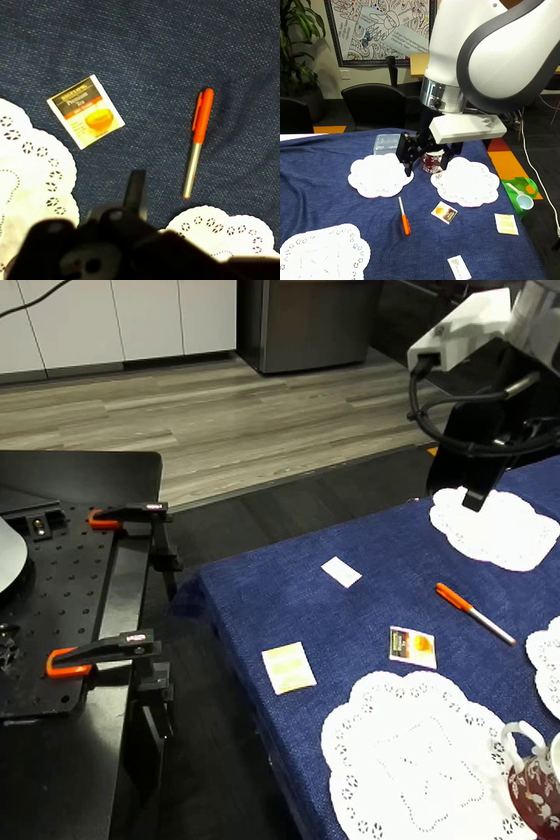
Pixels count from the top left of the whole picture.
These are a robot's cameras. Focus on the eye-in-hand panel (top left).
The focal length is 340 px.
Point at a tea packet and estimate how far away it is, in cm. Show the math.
Location: (86, 112)
Endpoints: (70, 87), (101, 137)
Apparent span = √((101 - 70)² + (137 - 87)²) = 59 px
Real span ≈ 6.2 cm
Depth = focal length × real span / apparent span = 340 × 6.2 / 59 = 35.7 cm
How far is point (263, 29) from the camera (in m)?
0.374
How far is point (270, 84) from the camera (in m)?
0.401
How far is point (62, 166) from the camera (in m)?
0.375
